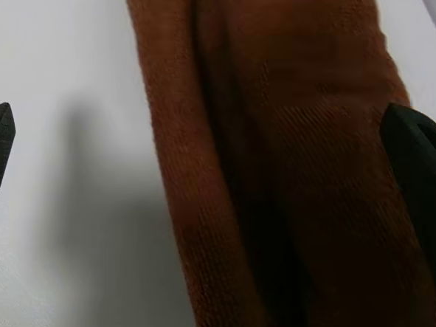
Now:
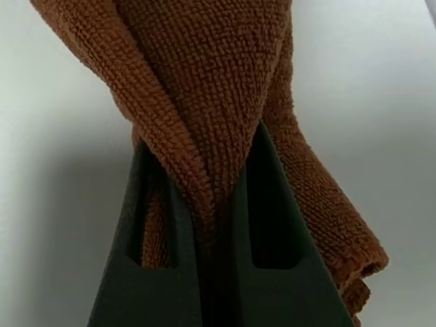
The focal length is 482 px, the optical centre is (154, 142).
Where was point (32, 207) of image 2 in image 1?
[104, 268]
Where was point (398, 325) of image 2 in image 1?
out of view
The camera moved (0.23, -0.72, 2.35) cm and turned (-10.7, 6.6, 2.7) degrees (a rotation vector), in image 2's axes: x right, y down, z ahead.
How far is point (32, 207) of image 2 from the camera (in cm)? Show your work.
Same point in image 1: (104, 268)
Lens distortion: small
Without the rotation = (104, 268) rotated by (10.7, -6.6, -2.7) degrees = (53, 180)
Shift in y = 180 - 207 = -27 px
Pixels from centre = 180 - 142 = 38 px
Depth = (focal length · move down - pixels from centre · move ahead) / shift = (482 · (-0.72) - 38 · 2.35) / (-27) = (-347.04 - 89.3) / (-27) = -436.34 / (-27) = 16.2 cm
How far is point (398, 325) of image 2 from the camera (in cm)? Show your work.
Same point in image 1: out of view, so can't triangulate
Depth ≈ 19.3 cm
